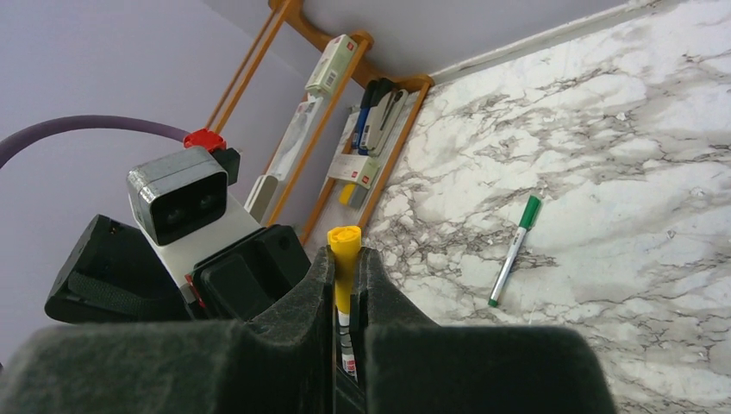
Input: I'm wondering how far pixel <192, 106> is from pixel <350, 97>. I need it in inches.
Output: ~13.4in.
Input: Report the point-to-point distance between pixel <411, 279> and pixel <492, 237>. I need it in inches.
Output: ~5.4in.
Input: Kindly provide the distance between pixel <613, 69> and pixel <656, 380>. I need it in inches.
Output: ~13.8in.
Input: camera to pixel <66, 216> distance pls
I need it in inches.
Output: ~23.8in.
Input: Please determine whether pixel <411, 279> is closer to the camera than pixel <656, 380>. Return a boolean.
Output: False
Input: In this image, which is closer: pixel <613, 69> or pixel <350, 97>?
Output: Pixel <613, 69>.
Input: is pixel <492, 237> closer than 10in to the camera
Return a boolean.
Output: False
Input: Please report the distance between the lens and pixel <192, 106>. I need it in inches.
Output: ~28.6in.
